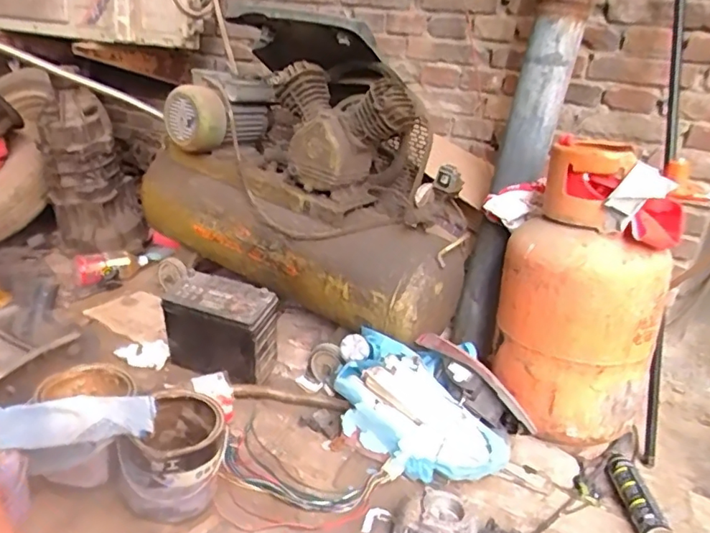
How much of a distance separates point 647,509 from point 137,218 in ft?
5.235

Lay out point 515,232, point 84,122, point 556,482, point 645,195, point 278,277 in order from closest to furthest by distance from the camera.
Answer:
1. point 645,195
2. point 556,482
3. point 515,232
4. point 278,277
5. point 84,122

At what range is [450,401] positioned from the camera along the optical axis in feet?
3.462

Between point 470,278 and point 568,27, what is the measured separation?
0.625 m

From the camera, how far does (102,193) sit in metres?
1.636

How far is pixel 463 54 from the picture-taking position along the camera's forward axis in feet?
4.831

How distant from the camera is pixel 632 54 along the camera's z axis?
4.007ft

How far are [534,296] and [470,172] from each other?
0.584 meters

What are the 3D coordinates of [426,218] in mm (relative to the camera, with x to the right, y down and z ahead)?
(158, -108, 1194)

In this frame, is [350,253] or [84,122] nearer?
[350,253]

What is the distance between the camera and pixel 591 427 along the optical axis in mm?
1069

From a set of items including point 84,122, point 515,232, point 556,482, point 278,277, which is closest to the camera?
point 556,482

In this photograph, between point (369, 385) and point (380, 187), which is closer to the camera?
point (369, 385)

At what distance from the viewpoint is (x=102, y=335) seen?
1.289m

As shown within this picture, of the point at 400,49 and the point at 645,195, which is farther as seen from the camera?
the point at 400,49

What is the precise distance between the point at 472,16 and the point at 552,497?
3.897 feet

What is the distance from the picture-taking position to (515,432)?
111.2cm

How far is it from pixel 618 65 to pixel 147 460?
1.289m

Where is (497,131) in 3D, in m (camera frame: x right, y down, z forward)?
(0.385, -0.366, 1.459)

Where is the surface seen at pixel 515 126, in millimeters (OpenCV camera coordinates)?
(403, -353, 1365)

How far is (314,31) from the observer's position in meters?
1.263

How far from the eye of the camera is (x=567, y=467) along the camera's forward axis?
1.096 metres

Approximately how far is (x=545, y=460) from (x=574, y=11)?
2.976 ft
